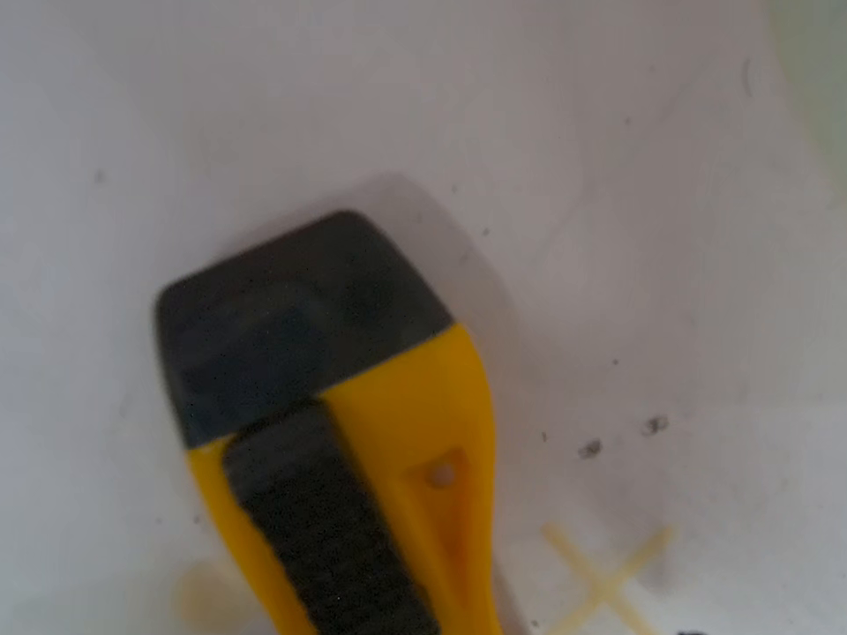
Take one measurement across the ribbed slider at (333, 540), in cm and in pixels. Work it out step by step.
Actual size: about 1.3 cm
Edges: (282, 567), (382, 515)
Size in pixels = sqrt((382 - 282)^2 + (567 - 515)^2) = 113 px
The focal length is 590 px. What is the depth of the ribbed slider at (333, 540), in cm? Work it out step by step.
Distance = focal length * actual size / size in pixels = 590 * 1.3 / 113 = 6.8 cm
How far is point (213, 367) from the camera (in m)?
0.070
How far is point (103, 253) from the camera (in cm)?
7.6
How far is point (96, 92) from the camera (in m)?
0.072
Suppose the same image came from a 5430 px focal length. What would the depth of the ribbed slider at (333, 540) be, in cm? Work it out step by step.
Distance = focal length * actual size / size in pixels = 5430 * 1.3 / 113 = 62.5 cm
